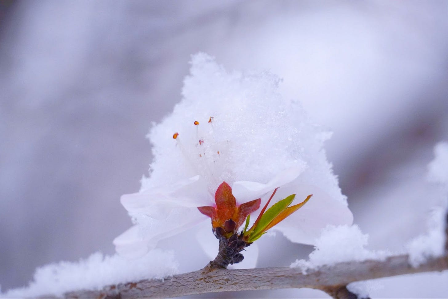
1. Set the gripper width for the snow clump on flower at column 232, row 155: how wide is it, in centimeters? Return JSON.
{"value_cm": 3.8}
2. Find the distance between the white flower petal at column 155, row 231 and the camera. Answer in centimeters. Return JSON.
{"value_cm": 8.6}
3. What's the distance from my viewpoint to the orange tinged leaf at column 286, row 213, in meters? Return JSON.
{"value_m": 0.081}
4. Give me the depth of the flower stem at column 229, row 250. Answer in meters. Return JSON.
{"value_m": 0.086}
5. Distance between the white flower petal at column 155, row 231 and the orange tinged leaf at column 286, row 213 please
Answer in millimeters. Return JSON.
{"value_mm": 23}
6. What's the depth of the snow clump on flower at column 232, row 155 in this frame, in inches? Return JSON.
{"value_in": 3.4}
